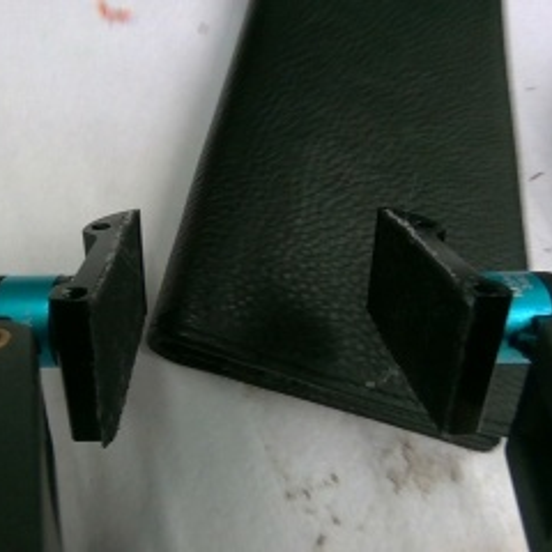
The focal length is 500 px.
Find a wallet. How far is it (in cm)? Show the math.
Location: (362, 125)
Edges: (207, 144), (521, 235)
Size in the image = sqrt((521 - 207)^2 + (235 - 144)^2) = 327 px
True size ≈ 9.2 cm
Depth = focal length * true size / size in the image = 500 * 9.2 / 327 = 14.1 cm
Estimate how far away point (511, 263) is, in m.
0.13
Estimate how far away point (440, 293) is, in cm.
7.9
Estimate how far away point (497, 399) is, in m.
0.12
